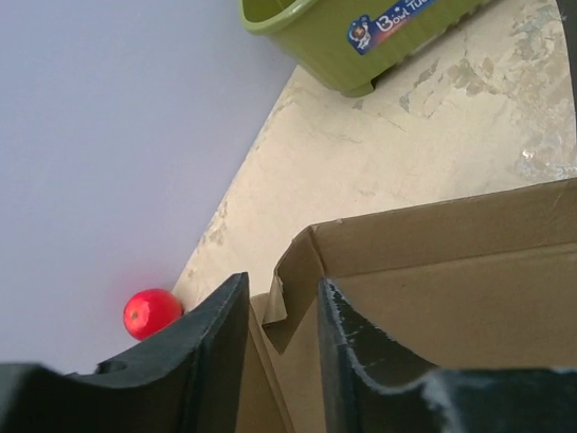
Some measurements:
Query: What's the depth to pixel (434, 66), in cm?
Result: 47.7 cm, roughly.
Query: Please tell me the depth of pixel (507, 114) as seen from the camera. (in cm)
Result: I'd say 39.2 cm.
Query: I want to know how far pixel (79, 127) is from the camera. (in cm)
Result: It's about 52.8 cm away.
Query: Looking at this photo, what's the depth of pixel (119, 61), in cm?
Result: Estimated at 53.3 cm.
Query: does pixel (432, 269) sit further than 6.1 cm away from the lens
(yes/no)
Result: yes
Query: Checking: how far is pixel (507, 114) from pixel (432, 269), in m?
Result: Close to 0.316 m.
